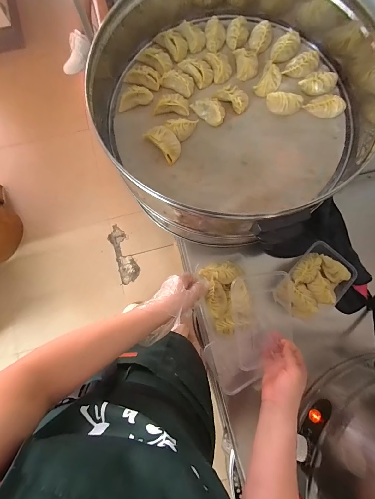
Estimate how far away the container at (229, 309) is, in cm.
50.6
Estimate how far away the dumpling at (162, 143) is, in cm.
47.5
